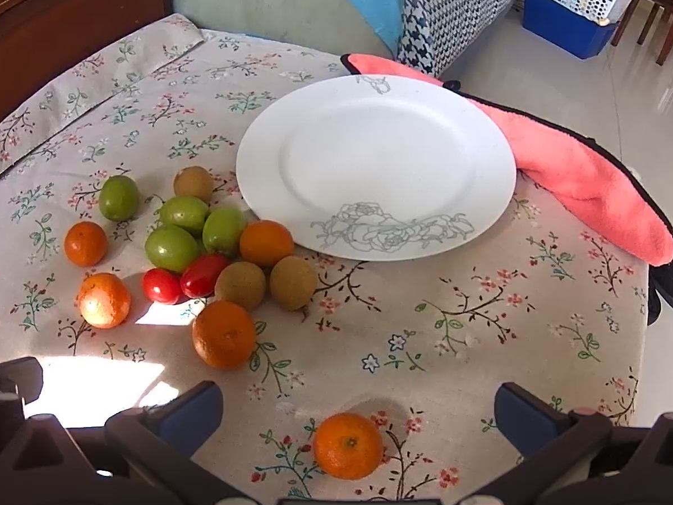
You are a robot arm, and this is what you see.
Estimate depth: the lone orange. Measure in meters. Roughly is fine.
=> That's 0.18m.
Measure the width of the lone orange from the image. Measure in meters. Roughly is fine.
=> Somewhere near 0.03m.
